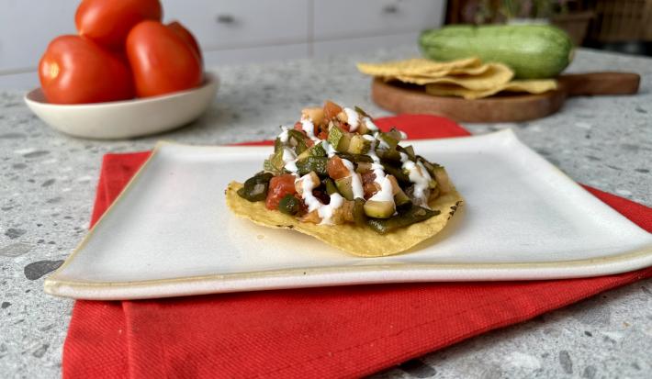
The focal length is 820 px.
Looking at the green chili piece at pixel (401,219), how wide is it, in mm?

9 millimetres

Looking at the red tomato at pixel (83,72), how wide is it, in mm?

54 millimetres

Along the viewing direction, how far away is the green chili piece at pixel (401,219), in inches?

20.1 inches

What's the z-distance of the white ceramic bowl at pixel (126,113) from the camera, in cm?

67.3 centimetres

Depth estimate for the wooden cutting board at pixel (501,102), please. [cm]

75.5 centimetres

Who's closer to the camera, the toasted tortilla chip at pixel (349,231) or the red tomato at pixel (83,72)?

the toasted tortilla chip

